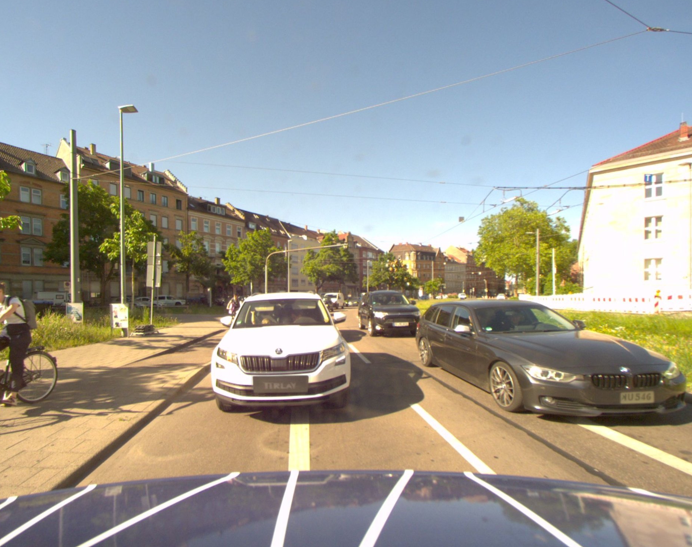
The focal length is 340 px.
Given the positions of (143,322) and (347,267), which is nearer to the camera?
(143,322)

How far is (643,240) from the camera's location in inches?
1313

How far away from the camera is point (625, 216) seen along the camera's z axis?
3403 cm

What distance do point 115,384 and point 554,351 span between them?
7.15m

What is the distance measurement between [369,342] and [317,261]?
4702 centimetres

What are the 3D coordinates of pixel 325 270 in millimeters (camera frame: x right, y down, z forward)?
(-3873, -422, 56242)

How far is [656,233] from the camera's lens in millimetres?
33369

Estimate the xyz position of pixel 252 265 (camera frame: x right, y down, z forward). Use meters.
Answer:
(-10.30, -0.80, 35.44)

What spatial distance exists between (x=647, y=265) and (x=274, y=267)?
3692 centimetres

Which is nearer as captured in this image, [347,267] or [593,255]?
[593,255]

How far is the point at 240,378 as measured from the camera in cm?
373

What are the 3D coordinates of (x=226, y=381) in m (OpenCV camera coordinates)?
(-1.42, 1.27, 3.72)

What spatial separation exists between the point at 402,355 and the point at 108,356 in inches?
317

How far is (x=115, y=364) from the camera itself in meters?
7.37

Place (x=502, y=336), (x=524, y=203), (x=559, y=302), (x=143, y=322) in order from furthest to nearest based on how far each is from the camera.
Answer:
1. (x=524, y=203)
2. (x=559, y=302)
3. (x=143, y=322)
4. (x=502, y=336)

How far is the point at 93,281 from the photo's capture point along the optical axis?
4024cm

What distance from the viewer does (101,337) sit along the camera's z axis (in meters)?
10.3

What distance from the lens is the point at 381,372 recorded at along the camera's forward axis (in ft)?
24.0

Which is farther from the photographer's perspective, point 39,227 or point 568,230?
point 568,230

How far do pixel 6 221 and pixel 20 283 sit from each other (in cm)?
3611

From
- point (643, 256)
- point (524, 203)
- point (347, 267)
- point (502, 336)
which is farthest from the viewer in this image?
point (524, 203)

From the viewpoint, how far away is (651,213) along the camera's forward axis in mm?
33259

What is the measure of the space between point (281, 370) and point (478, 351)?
9.97 feet
